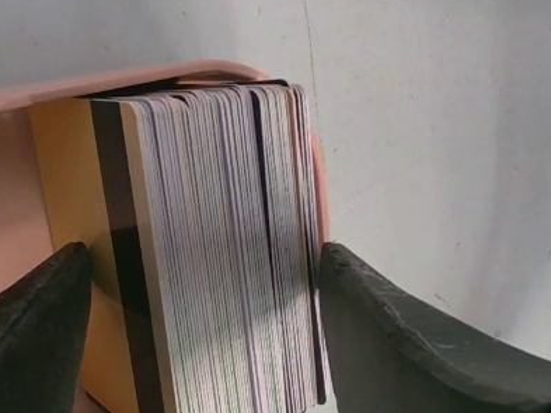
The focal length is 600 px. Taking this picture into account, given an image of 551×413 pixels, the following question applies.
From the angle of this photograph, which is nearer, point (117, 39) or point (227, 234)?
point (227, 234)

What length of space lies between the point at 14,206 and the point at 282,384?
3.32 inches

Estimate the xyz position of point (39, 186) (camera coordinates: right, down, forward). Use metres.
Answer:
(-0.065, -0.005, 0.160)

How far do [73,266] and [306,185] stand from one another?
5.7cm

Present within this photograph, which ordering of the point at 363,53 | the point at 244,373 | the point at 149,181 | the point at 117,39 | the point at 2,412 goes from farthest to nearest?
the point at 363,53 → the point at 117,39 → the point at 244,373 → the point at 149,181 → the point at 2,412

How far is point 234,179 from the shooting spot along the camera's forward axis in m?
0.132

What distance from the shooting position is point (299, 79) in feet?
0.706

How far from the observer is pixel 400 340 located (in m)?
0.088

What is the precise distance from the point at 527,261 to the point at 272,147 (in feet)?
0.797

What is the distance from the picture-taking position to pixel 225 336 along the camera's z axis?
0.447 feet

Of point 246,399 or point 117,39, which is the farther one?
point 117,39

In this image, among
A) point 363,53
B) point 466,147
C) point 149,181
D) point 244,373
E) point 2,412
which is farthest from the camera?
point 466,147

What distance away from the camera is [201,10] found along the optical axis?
185 millimetres

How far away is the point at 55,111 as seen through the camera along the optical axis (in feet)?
0.471

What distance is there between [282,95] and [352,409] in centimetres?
6.8

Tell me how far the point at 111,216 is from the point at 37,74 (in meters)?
0.052

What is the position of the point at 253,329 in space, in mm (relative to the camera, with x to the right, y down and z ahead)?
(-6, 28, 141)

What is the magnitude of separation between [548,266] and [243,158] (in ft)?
0.895

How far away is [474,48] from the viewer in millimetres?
277

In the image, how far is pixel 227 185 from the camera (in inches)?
5.18

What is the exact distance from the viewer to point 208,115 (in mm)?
126

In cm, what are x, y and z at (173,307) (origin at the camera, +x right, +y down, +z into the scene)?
(-2.2, 2.1, 12.7)

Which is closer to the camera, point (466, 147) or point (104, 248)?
point (104, 248)
